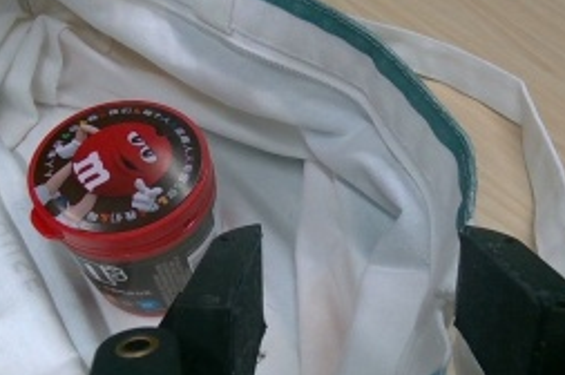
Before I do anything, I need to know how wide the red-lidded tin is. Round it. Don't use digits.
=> seven centimetres
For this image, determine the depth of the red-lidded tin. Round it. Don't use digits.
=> seventeen centimetres
